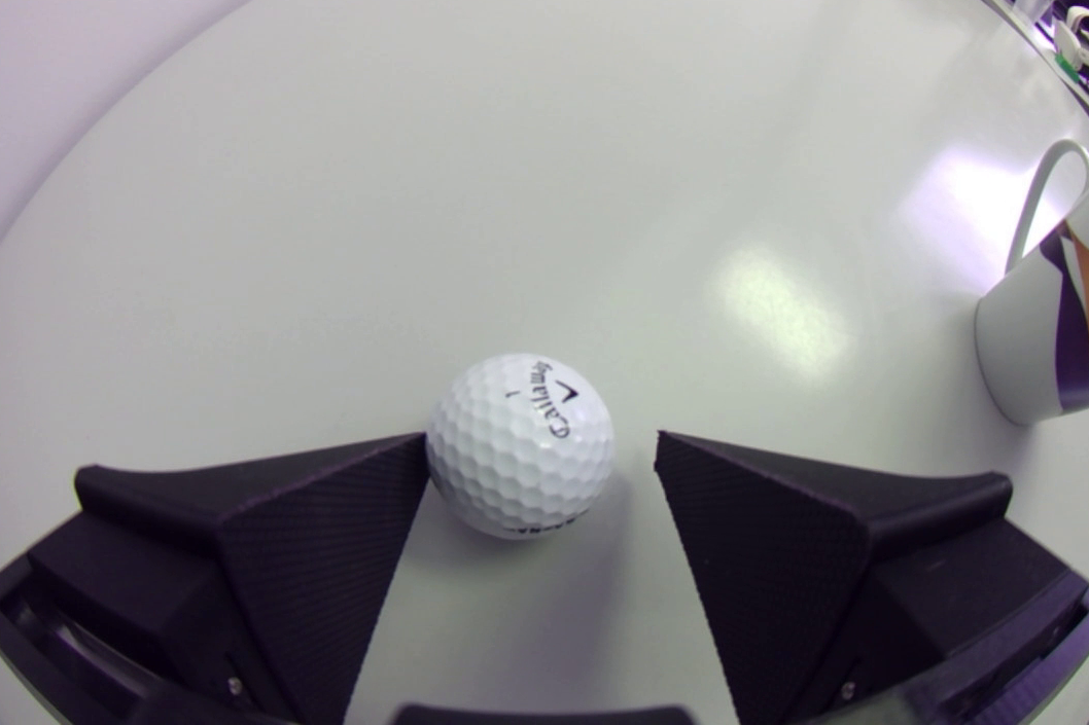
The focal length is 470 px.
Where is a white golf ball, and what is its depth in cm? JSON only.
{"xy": [522, 440], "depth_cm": 8.8}
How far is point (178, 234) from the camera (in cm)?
16.0
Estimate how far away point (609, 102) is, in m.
0.179
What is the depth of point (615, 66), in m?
0.189
